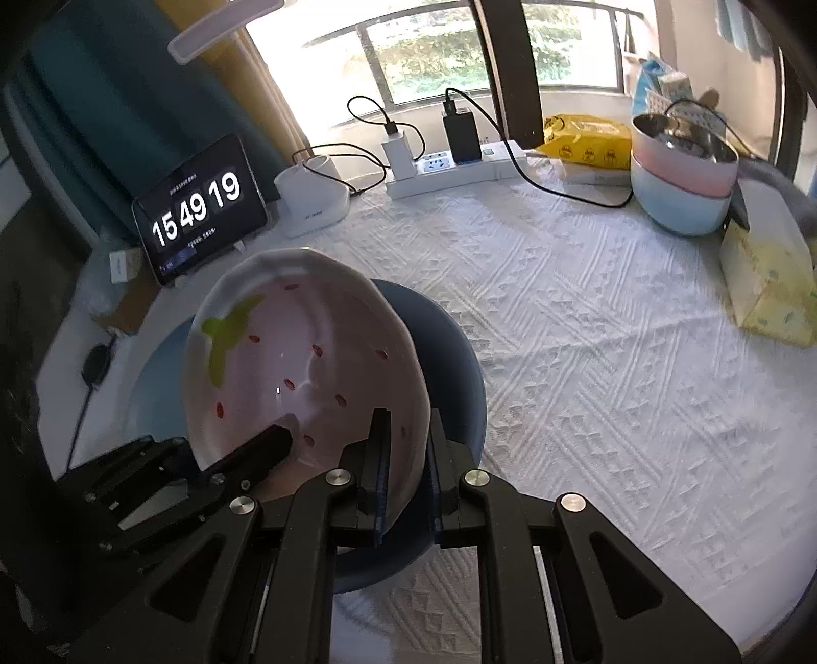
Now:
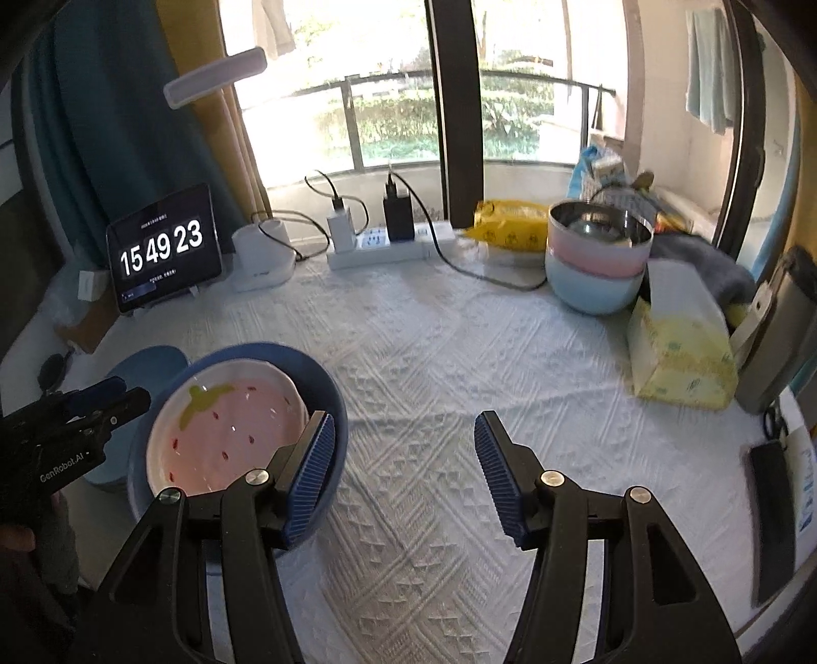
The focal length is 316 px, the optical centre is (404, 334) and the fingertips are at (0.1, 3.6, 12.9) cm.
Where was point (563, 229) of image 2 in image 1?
[652, 140]
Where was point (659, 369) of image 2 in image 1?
[763, 297]
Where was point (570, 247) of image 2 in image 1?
[662, 160]
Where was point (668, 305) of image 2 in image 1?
[764, 228]
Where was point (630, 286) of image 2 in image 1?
[722, 206]
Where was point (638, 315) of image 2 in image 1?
[733, 238]
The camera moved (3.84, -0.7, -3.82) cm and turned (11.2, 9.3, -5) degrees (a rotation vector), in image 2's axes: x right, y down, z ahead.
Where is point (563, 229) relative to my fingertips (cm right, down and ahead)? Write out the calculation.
Same point in image 1: (652, 140)
Lens distortion: too large to triangulate
Depth ≈ 25.4 cm
Right of the camera ≈ 14.7 cm
Down from the camera ≈ -9.7 cm
Offset = (right, down, depth) − fingertips = (14.7, -9.7, 25.4) − (0.1, 3.6, 12.9) = (14.6, -13.3, 12.5) cm
Between the fingers? no
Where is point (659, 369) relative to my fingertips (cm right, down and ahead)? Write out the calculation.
Same point in image 1: (763, 297)
Lens distortion: too large to triangulate
Depth ≈ 19.3 cm
Right of the camera ≈ 20.8 cm
Down from the camera ≈ 2.9 cm
Offset = (right, down, depth) − fingertips = (20.8, 2.9, 19.3) − (0.1, 3.6, 12.9) = (20.7, -0.7, 6.4) cm
Between the fingers? no
